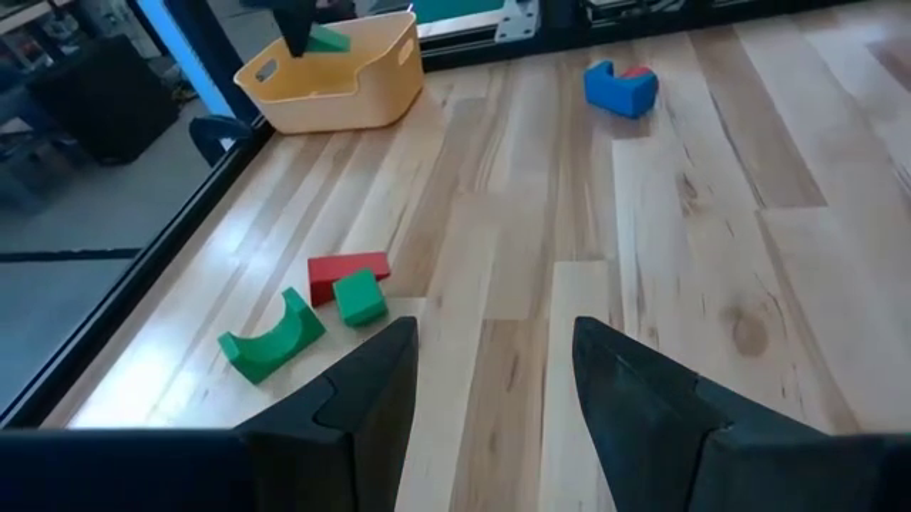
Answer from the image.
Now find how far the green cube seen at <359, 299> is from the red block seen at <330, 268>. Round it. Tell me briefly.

Straight line: 5 cm.

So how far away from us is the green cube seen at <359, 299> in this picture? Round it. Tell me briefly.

Its depth is about 31 cm.

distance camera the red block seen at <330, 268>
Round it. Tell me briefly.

That's 35 cm.

